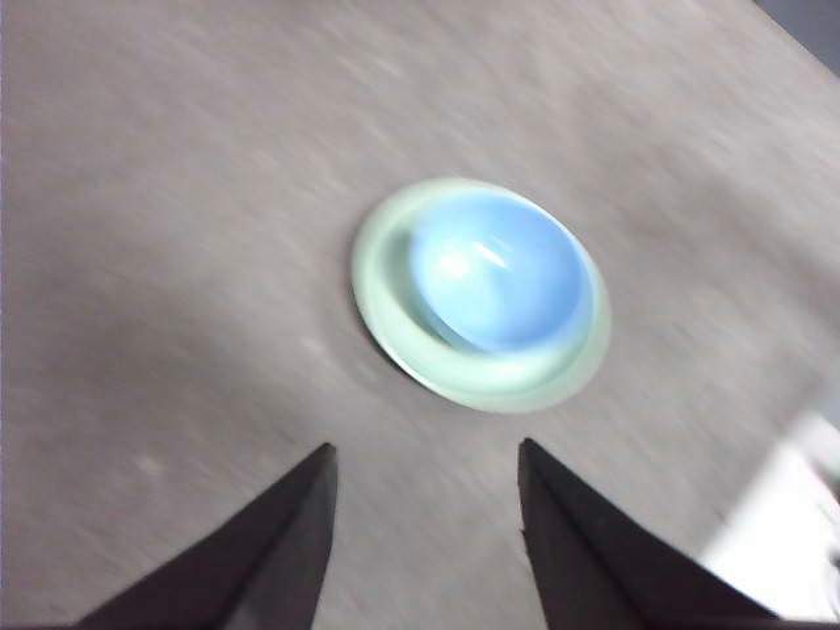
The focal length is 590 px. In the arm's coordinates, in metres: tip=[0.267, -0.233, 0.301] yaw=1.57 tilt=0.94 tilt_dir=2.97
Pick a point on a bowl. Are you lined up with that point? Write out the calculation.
Bowl: pixel (499, 272)
Spot straight below the gripper: (326, 610)
Gap right in the image: about 0.118 m
Gap up in the image: about 0.251 m
Image right, in the arm's axes = (cos(yaw), sin(yaw)) = (cos(1.57), sin(1.57)) = (0.001, 1.000)
Image up, in the arm's axes = (-sin(yaw), cos(yaw)) = (-1.000, 0.001)
Move = gap right * image right + gap up * image up = 0.118 * (0.001, 1.000) + 0.251 * (-1.000, 0.001) = (-0.251, 0.118) m
New position = tip + move = (0.267, -0.233) + (-0.251, 0.118) = (0.016, -0.115) m
Distance to move = sqrt((-0.251)^2 + 0.118^2) = 0.277 m
Lined up (within 0.02 m)? 0.277 >= 0.02, so no
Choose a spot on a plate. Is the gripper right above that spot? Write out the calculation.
Plate: pixel (382, 294)
Spot straight below the gripper: (326, 610)
Gap right in the image: about 0.022 m
Gap up in the image: about 0.212 m
Image right, in the arm's axes = (cos(yaw), sin(yaw)) = (cos(1.57), sin(1.57)) = (0.001, 1.000)
Image up, in the arm's axes = (-sin(yaw), cos(yaw)) = (-1.000, 0.001)
Move = gap right * image right + gap up * image up = 0.022 * (0.001, 1.000) + 0.212 * (-1.000, 0.001) = (-0.212, 0.022) m
New position = tip + move = (0.267, -0.233) + (-0.212, 0.022) = (0.055, -0.211) m
Distance to move = sqrt((-0.212)^2 + 0.022^2) = 0.213 m
Lined up (within 0.02 m)? 0.213 >= 0.02, so no
